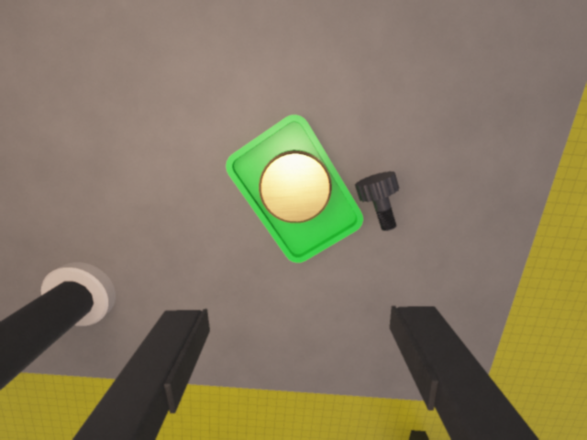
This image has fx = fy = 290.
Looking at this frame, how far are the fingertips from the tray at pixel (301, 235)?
283 mm
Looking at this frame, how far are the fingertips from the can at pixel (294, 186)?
241 mm
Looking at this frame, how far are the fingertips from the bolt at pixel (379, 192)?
250 mm
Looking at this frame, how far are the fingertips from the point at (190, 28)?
350 mm
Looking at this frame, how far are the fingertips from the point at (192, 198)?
310 mm
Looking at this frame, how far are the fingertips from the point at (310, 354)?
380 mm
